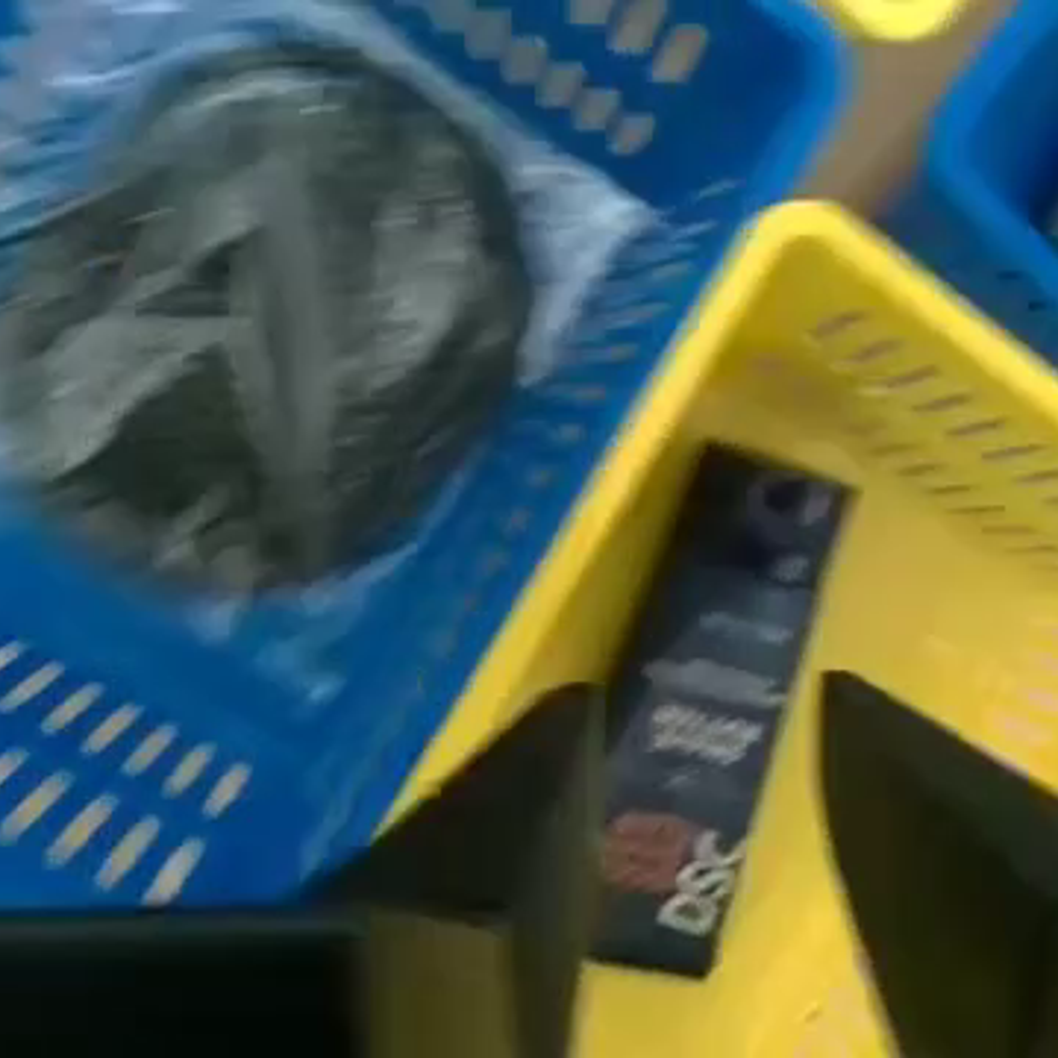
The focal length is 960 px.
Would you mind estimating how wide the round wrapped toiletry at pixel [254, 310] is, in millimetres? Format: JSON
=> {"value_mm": 76}
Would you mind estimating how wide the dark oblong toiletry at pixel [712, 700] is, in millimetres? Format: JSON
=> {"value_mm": 30}
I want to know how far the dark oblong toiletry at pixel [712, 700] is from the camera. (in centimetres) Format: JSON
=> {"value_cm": 16.5}
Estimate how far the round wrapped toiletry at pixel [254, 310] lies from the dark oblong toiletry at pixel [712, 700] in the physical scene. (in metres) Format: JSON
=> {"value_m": 0.104}
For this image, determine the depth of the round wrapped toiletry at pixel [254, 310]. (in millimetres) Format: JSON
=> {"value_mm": 163}
